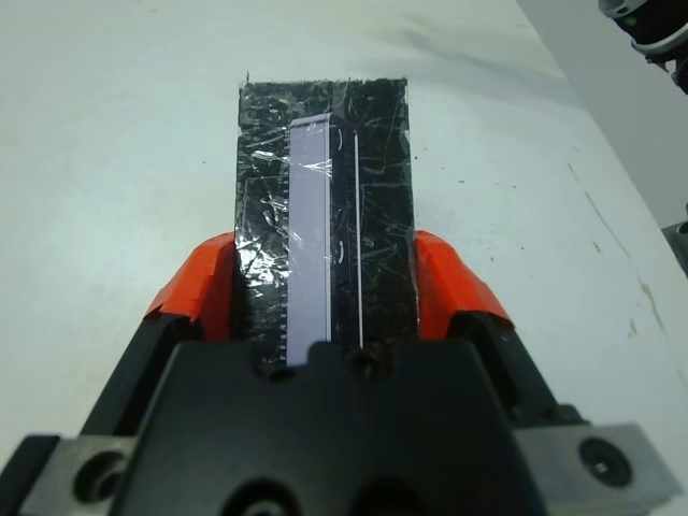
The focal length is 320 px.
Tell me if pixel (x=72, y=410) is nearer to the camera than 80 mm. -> No.
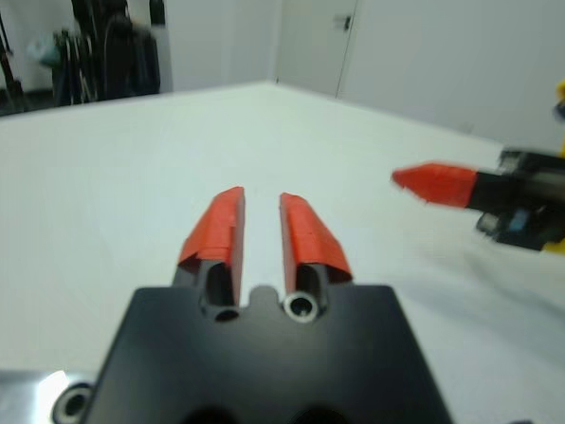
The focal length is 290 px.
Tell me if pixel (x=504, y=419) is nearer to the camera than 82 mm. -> No.
